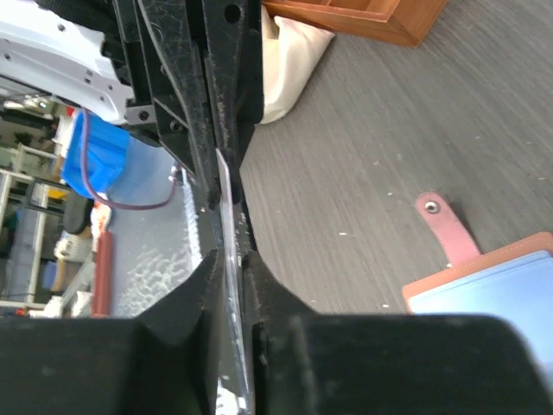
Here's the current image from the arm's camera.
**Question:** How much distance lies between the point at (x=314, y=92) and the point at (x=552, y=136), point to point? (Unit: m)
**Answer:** Just about 0.245 meters.

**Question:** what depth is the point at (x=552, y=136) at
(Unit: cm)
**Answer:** Maybe 25.7 centimeters.

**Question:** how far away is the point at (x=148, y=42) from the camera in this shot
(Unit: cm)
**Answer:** Roughly 17.0 centimeters from the viewpoint.

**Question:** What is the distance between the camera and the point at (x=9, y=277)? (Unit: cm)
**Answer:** Roughly 333.1 centimeters from the viewpoint.

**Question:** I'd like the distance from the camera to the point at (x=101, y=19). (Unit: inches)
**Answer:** 9.3 inches.

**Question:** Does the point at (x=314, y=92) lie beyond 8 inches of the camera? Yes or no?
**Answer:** Yes.

